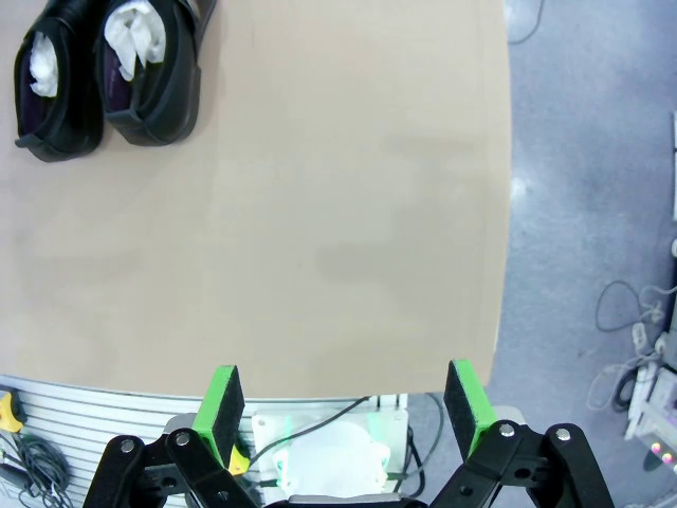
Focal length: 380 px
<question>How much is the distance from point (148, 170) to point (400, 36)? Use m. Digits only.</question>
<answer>0.278</answer>
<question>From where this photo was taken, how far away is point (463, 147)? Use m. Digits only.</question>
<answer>0.352</answer>
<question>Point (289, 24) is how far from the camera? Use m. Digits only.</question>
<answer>0.316</answer>
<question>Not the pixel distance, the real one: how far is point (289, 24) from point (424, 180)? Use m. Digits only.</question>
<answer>0.200</answer>
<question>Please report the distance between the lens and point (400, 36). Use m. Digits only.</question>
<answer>0.324</answer>
